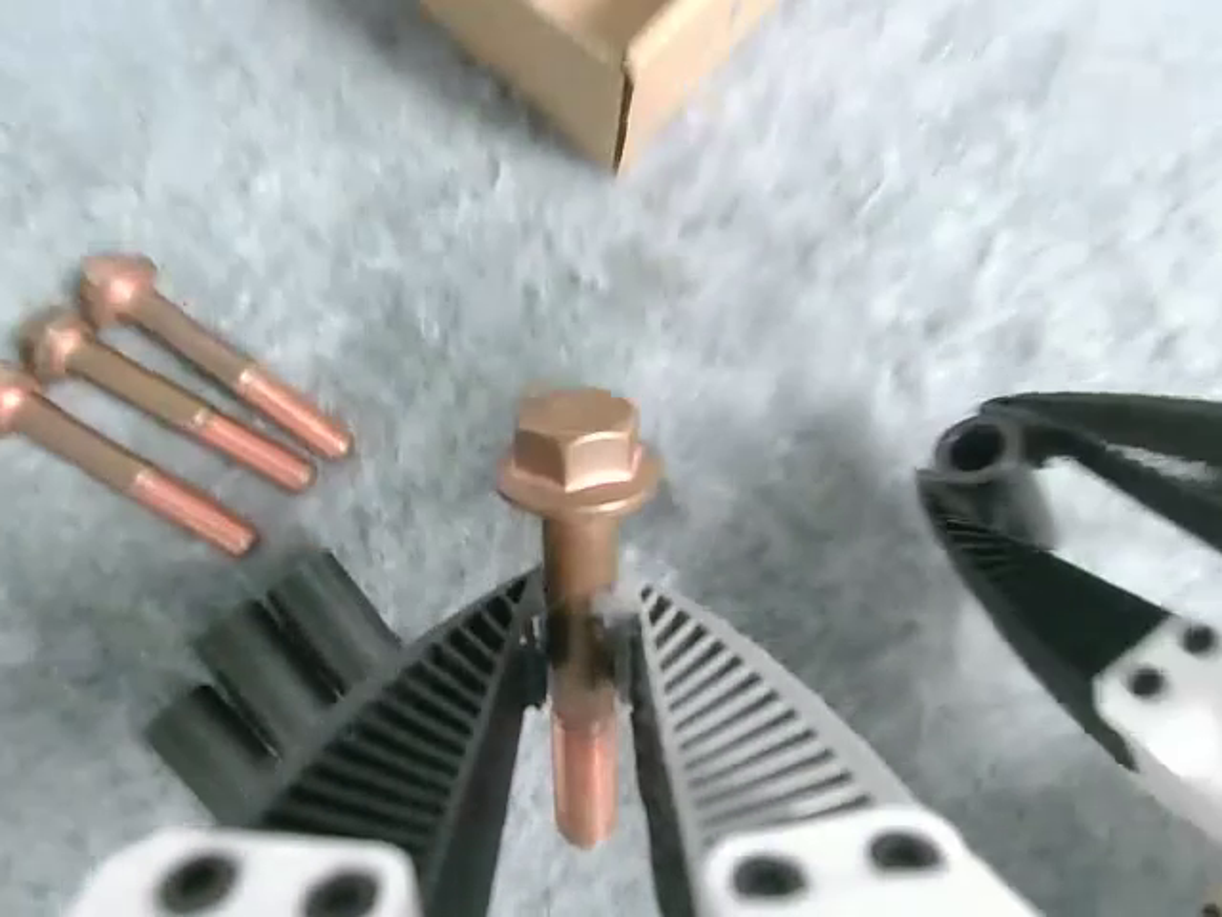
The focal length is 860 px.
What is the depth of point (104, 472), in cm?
21.3
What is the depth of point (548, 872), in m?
0.213
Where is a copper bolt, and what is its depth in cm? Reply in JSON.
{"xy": [117, 281], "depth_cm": 21.1}
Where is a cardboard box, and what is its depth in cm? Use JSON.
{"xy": [608, 67], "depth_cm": 18.3}
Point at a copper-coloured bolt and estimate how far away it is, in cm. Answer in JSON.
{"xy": [579, 469], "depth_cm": 9.9}
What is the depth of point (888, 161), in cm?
23.5
